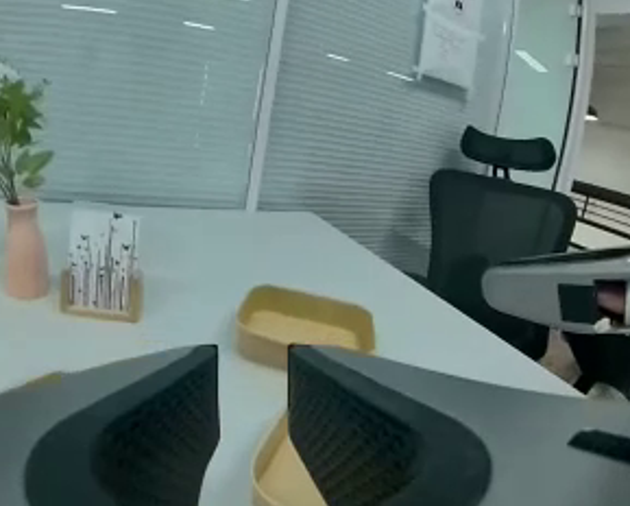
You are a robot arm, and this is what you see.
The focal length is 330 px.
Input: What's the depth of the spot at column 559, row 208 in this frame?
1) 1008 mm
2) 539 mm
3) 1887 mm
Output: 1) 1008 mm
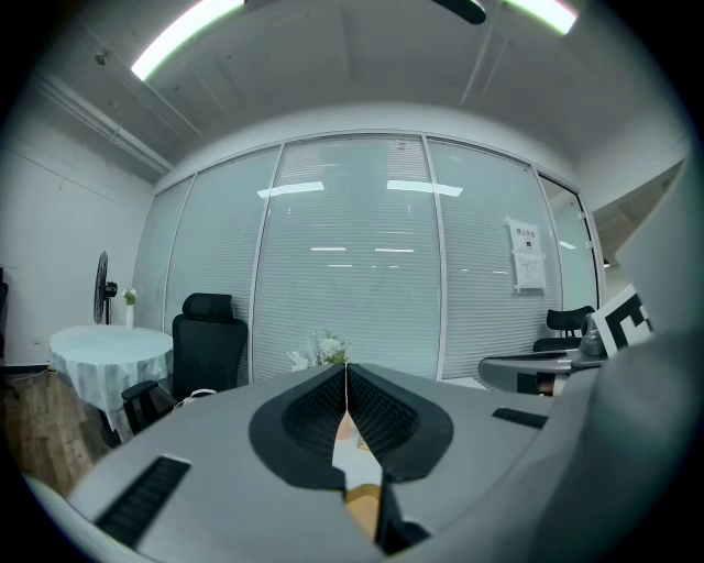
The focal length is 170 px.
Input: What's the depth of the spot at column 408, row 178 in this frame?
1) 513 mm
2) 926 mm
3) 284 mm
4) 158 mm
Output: 2) 926 mm
